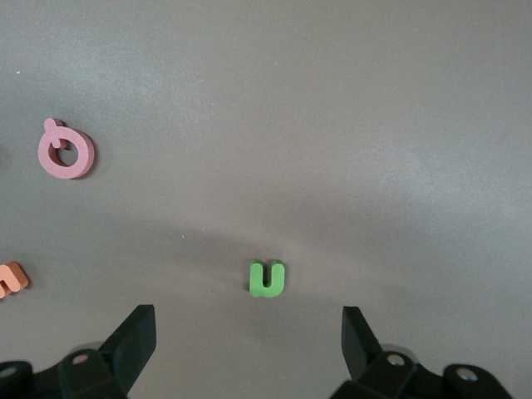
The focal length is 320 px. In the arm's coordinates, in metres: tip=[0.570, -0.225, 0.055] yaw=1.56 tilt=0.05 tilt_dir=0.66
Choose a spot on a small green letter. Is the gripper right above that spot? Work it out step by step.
Small green letter: pixel (270, 288)
Where the gripper would land: (251, 284)
Offset right in the picture ≈ 0.013 m
Offset up in the picture ≈ -0.003 m
Picture right, in the arm's axes = (cos(yaw), sin(yaw)) = (cos(1.56), sin(1.56)) = (0.011, 1.000)
Picture up, in the arm's axes = (-sin(yaw), cos(yaw)) = (-1.000, 0.011)
Move = offset right × picture right + offset up × picture up = 0.013 × (0.011, 1.000) + (-0.003) × (-1.000, 0.011) = (0.003, 0.013) m
New position = tip + move = (0.570, -0.225) + (0.003, 0.013) = (0.573, -0.212) m
Distance to move = √(0.003² + 0.013²) = 0.013 m
Lined up (within 0.02 m)? 0.013 < 0.02, so yes
